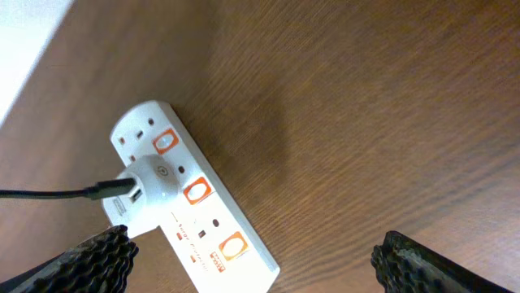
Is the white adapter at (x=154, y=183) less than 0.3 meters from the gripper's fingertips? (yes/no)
yes
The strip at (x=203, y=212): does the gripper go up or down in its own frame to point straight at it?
down
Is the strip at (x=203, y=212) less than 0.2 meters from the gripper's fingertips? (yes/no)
yes
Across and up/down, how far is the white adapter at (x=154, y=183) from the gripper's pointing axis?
0.079 meters left, then 0.038 meters down
